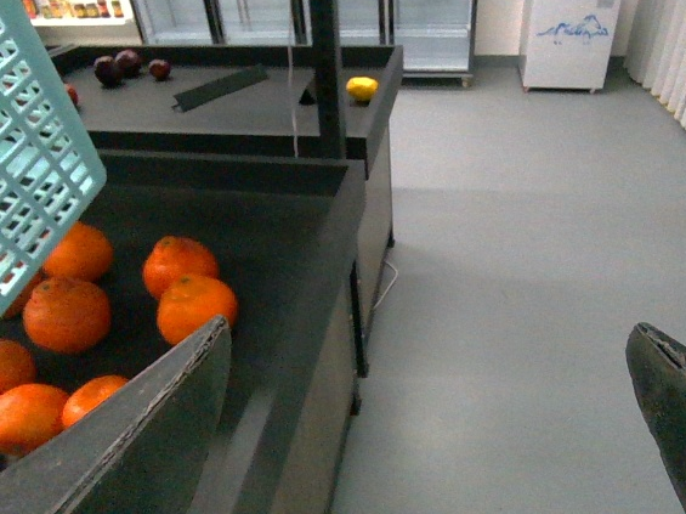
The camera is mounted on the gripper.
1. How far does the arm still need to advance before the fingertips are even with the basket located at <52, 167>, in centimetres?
25.8 centimetres
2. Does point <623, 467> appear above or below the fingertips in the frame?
Below
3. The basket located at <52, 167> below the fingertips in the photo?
No
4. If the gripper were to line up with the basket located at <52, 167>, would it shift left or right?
Left
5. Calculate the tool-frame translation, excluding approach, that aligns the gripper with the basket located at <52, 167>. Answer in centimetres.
Left: 26.2 centimetres / down: 7.1 centimetres
